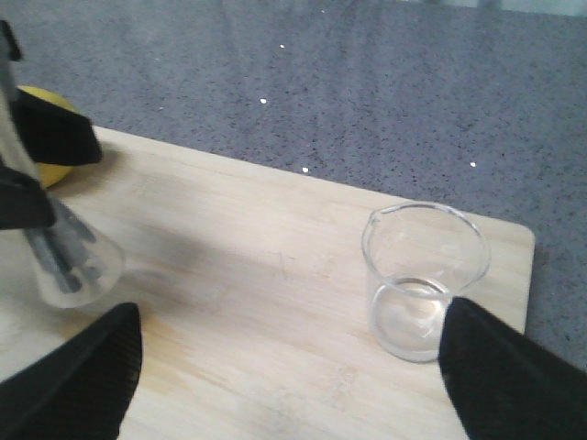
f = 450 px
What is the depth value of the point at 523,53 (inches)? 16.5 inches, roughly.
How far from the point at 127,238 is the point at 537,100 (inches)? ~13.0 inches
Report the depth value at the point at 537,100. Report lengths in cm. The point at 537,100 sits about 36.7 centimeters away.
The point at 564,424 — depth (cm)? Depth: 6.8 centimeters.
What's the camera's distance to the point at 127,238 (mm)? Roughly 277 millimeters.
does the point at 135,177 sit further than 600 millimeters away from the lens No
